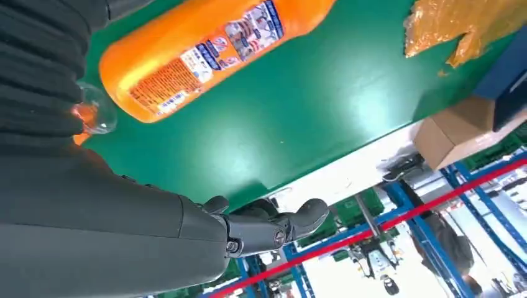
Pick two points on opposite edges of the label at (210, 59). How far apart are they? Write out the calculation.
True span ≈ 16.0 cm
Opposite edges: (142, 105), (278, 16)
Span in pixels = √((278 − 142)² + (105 − 16)²) = 163 px
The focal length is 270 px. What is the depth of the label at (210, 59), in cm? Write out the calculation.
Distance = focal length × true span / span in pixels = 270 × 16.0 / 163 = 26.5 cm
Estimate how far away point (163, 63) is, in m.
0.249
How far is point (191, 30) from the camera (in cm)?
24.2
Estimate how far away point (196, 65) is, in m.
0.260
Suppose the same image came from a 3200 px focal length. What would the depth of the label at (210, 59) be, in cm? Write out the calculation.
Distance = focal length × true span / span in pixels = 3200 × 16.0 / 163 = 314.1 cm
